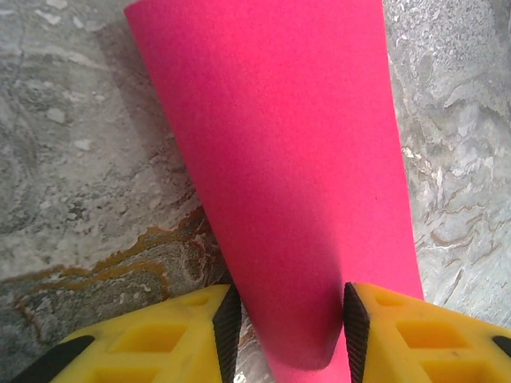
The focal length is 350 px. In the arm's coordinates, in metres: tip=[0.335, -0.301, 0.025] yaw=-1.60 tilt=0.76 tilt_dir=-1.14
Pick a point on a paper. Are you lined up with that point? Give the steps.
Paper: at (267, 64)
Spot straight below the gripper: (291, 302)
Offset right in the image ≈ -0.014 m
Offset up in the image ≈ 0.059 m
Image right, in the arm's axes = (cos(yaw), sin(yaw)) = (cos(-1.60), sin(-1.60)) = (-0.029, -1.000)
Image up, in the arm's axes = (-sin(yaw), cos(yaw)) = (1.000, -0.029)
Move = offset right × image right + offset up × image up = -0.014 × (-0.029, -1.000) + 0.059 × (1.000, -0.029) = (0.059, 0.012) m
Goal = tip + move = (0.335, -0.301) + (0.059, 0.012) = (0.394, -0.289) m
Length of the move = √(0.059² + 0.012²) = 0.060 m
Lined up (within 0.02 m)? 0.060 ≥ 0.02, so no
